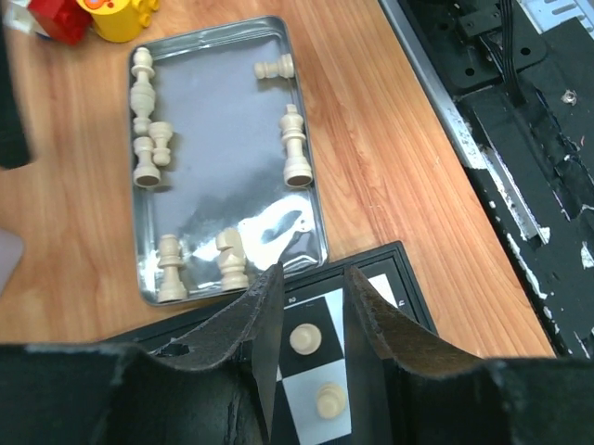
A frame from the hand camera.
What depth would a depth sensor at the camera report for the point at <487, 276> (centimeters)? 23.3
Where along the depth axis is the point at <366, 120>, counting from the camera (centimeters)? 27.2
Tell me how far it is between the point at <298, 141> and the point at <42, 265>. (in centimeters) 19.1
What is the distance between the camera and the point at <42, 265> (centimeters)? 27.6
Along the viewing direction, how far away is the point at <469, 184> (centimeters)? 25.0
